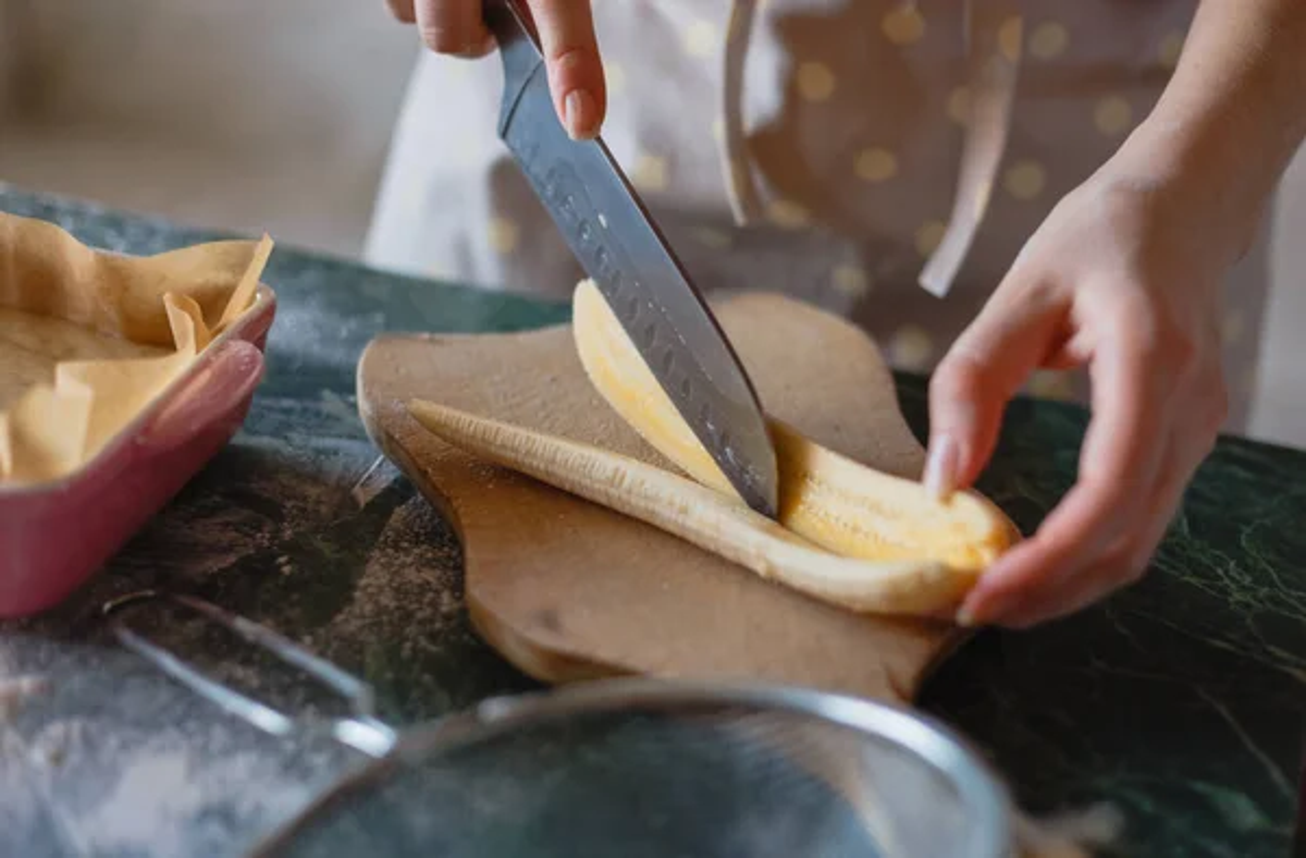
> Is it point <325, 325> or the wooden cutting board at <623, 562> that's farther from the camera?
point <325, 325>
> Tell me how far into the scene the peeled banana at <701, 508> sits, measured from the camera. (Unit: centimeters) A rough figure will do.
64
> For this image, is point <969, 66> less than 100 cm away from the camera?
Yes.
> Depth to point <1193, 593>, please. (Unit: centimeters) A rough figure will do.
67
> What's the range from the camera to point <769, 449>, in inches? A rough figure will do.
26
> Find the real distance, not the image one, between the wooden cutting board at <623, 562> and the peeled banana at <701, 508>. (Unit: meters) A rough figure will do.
0.03
